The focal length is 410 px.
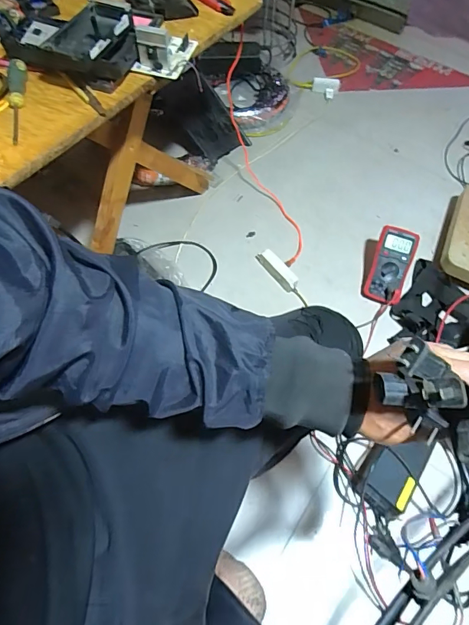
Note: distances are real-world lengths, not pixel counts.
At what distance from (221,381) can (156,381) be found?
51mm

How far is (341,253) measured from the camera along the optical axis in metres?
1.064

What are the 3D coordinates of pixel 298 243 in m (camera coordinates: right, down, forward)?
(0.176, -0.193, 1.075)

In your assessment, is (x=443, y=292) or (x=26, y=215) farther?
(x=443, y=292)

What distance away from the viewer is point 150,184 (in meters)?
1.149

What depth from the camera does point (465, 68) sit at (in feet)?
4.585

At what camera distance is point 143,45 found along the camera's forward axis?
52.9 centimetres

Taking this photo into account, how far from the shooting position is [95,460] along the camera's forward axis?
1.410 ft

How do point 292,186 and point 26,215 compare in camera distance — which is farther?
point 292,186

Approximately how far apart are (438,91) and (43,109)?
1.457 meters

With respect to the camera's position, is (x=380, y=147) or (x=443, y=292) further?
(x=380, y=147)

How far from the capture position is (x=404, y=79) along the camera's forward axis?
1395 mm

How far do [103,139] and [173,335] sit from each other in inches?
20.53

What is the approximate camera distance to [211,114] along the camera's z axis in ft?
3.810

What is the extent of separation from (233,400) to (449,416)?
0.161 m

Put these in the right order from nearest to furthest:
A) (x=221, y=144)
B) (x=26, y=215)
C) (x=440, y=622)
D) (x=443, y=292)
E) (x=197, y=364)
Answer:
(x=26, y=215) < (x=197, y=364) < (x=440, y=622) < (x=443, y=292) < (x=221, y=144)

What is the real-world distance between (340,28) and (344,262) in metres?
1.217

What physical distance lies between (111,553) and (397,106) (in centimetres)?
150.8

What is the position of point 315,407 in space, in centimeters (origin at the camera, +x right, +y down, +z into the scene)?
(6.8, 7.2, 35.0)

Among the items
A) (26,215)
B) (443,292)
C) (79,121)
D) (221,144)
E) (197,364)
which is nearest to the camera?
(26,215)

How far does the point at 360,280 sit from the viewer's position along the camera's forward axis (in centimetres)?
101.4

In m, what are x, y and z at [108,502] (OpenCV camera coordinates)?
(-0.107, 0.158, 0.416)

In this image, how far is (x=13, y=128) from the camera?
1.676ft
